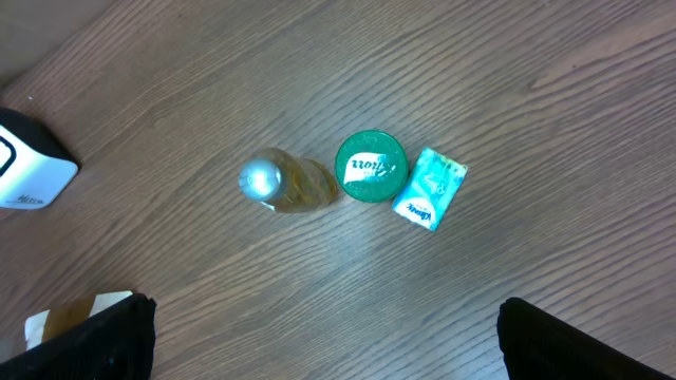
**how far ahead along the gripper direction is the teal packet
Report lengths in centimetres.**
24.0

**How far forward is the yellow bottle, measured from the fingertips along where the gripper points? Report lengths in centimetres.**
14.9

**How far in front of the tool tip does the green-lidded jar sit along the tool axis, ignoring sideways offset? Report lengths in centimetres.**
20.8

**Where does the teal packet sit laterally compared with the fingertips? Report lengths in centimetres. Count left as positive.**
-8.9

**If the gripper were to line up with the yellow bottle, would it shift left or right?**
left

